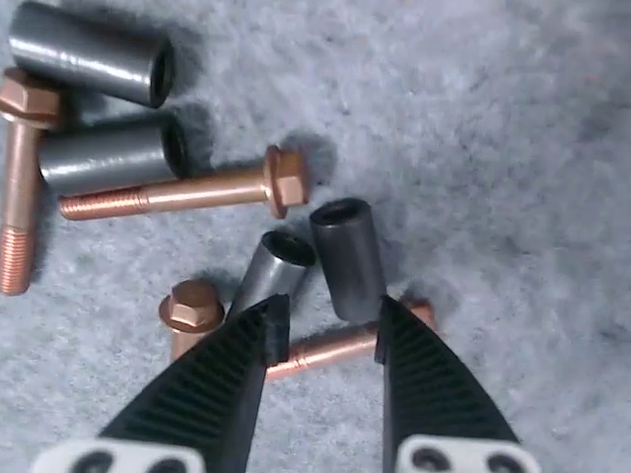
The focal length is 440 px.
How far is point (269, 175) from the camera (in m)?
0.123
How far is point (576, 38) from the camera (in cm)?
12.2
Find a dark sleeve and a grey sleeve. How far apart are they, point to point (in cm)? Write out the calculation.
Dark sleeve: pixel (349, 259), depth ≈ 13.2 cm
Grey sleeve: pixel (269, 275), depth ≈ 13.5 cm
Difference across the image ≈ 2.5 cm
Depth difference = 13.5 − 13.2 = 0.3 cm
Straight-line distance = √(difference across the image² + depth difference²) = √(2.5² + 0.3²) = 2.5 cm
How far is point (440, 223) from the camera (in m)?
0.144
